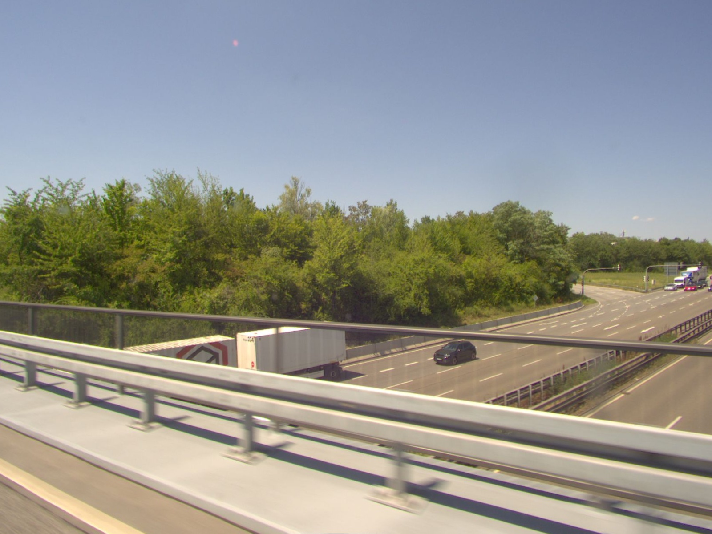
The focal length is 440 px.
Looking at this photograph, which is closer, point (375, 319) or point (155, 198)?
point (155, 198)

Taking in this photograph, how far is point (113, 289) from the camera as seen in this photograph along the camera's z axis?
35115 mm

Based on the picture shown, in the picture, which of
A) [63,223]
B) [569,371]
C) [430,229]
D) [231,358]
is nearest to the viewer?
[231,358]

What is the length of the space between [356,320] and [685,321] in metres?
43.0

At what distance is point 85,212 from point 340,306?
22.9m

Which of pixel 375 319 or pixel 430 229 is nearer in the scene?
pixel 375 319

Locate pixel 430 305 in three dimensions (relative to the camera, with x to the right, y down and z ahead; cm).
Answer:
(813, 413, 4847)

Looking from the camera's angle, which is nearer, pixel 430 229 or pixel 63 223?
pixel 63 223

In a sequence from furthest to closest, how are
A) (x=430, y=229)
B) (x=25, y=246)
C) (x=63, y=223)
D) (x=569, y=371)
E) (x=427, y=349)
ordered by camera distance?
1. (x=430, y=229)
2. (x=427, y=349)
3. (x=63, y=223)
4. (x=25, y=246)
5. (x=569, y=371)

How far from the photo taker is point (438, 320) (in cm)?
4963

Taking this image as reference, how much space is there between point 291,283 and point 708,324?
149ft

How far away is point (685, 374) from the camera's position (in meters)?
32.4

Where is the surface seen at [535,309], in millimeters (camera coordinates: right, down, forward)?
(25311, 5729, 63154)

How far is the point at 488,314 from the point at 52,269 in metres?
46.4

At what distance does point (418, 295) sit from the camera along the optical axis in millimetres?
46694

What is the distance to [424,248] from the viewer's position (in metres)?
49.0

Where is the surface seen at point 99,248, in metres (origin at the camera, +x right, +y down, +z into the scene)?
(-20.72, -1.44, 34.41)

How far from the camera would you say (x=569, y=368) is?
33.6 metres

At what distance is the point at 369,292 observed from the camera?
4348 centimetres

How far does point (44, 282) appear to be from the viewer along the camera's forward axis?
31.7 m

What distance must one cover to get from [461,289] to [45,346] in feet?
172

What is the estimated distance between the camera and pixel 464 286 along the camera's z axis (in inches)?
2199

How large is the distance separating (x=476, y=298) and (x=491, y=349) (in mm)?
16003
